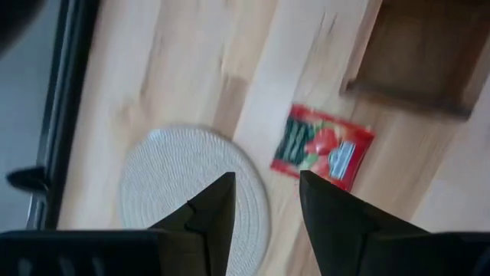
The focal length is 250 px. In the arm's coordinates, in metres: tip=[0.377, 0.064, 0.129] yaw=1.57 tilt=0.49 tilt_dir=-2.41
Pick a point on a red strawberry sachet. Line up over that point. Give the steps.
Red strawberry sachet: at (325, 144)
Where the gripper would land: (305, 162)
Gap right in the picture ≈ 0.018 m
Gap up in the picture ≈ 0.017 m
Picture right, in the arm's axes = (cos(yaw), sin(yaw)) = (cos(1.57), sin(1.57)) = (0.001, 1.000)
Picture up, in the arm's axes = (-sin(yaw), cos(yaw)) = (-1.000, 0.001)
Move = gap right × picture right + gap up × picture up = 0.018 × (0.001, 1.000) + 0.017 × (-1.000, 0.001) = (-0.017, 0.018) m
New position = tip + move = (0.377, 0.064) + (-0.017, 0.018) = (0.360, 0.082) m
Distance to move = √((-0.017)² + 0.018²) = 0.025 m
Lined up before the move (within 0.02 m)? 0.025 ≥ 0.02, so no
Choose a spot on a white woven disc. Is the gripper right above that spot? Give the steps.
White woven disc: at (182, 156)
Where the gripper would land: (305, 162)
Gap right in the picture ≈ -0.131 m
Gap up in the picture ≈ 0.004 m
Picture right, in the arm's axes = (cos(yaw), sin(yaw)) = (cos(1.57), sin(1.57)) = (0.001, 1.000)
Picture up, in the arm's axes = (-sin(yaw), cos(yaw)) = (-1.000, 0.001)
Move = gap right × picture right + gap up × picture up = -0.131 × (0.001, 1.000) + 0.004 × (-1.000, 0.001) = (-0.004, -0.131) m
New position = tip + move = (0.377, 0.064) + (-0.004, -0.131) = (0.373, -0.067) m
Distance to move = √((-0.004)² + (-0.131)²) = 0.131 m
Lined up (within 0.02 m)? 0.131 ≥ 0.02, so no
